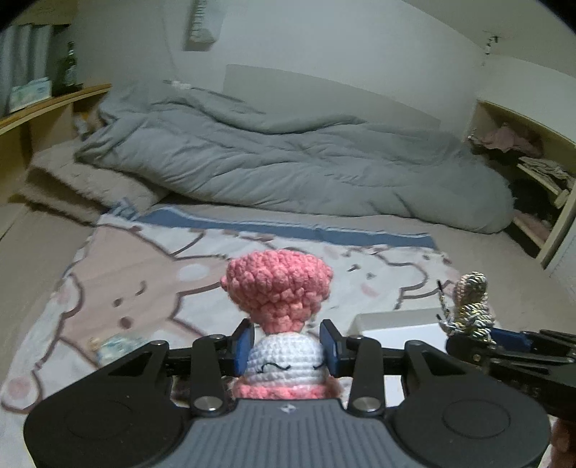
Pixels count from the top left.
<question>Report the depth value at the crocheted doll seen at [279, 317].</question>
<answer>13.4 cm</answer>
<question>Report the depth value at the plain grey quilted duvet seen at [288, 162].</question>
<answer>84.0 cm</answer>
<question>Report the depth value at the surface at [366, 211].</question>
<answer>86.5 cm</answer>
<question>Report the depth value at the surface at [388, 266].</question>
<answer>64.7 cm</answer>
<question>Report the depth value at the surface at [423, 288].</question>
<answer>60.6 cm</answer>
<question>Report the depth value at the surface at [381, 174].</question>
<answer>87.2 cm</answer>
